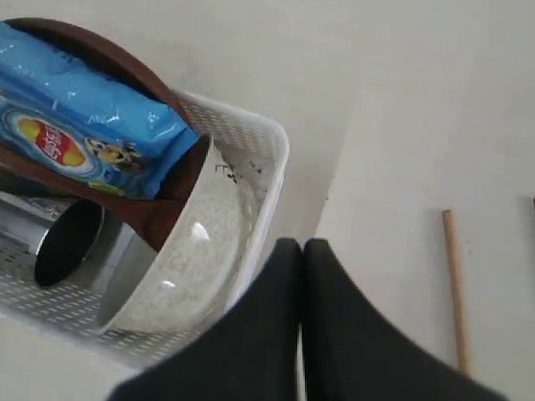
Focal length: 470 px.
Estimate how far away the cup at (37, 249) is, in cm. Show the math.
Physical span ≈ 5.0 cm
Edge pixels: (33, 279), (44, 198)
Apparent span = sqrt((44 - 33)^2 + (279 - 198)^2) = 82 px
Depth = focal length * physical span / apparent span = 470 * 5.0 / 82 = 28.7 cm
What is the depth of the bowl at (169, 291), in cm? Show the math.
Physical span ≈ 9.8 cm
Edge pixels: (133, 330), (247, 183)
Apparent span = sqrt((247 - 133)^2 + (330 - 183)^2) = 186 px
Depth = focal length * physical span / apparent span = 470 * 9.8 / 186 = 24.8 cm
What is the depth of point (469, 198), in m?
0.332
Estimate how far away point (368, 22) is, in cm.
36.7
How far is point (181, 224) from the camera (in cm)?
22.9
